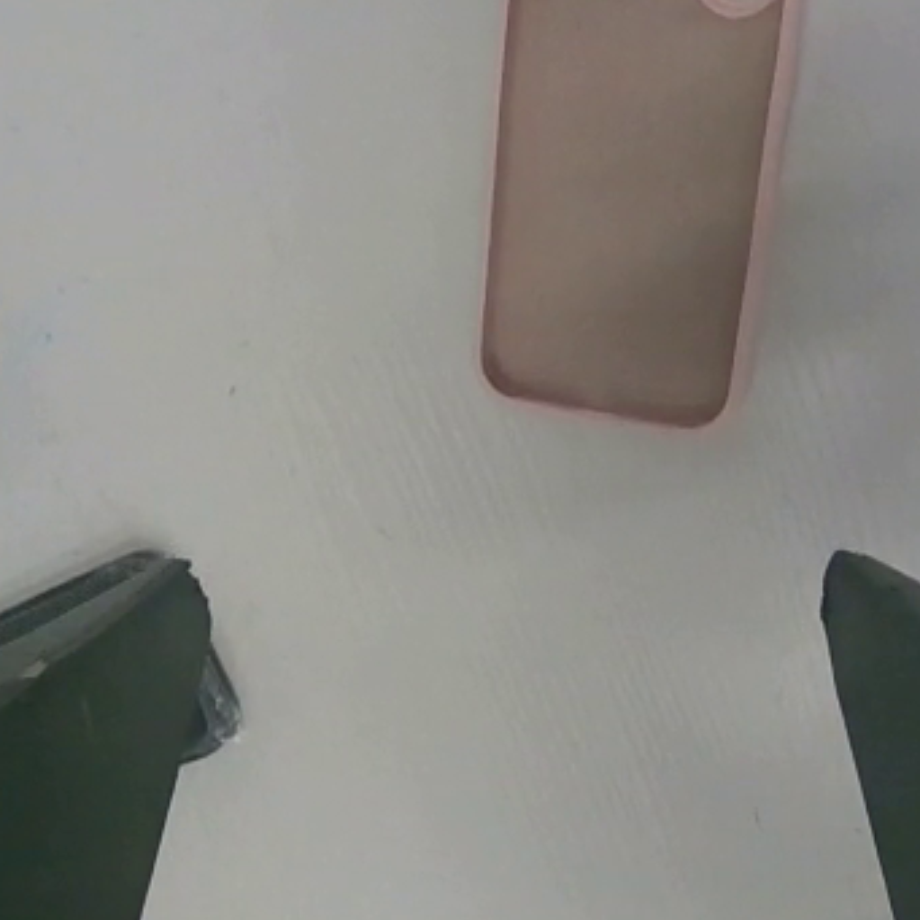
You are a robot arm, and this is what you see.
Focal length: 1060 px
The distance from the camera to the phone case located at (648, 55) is 26.6 centimetres.
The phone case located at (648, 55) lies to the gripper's right.
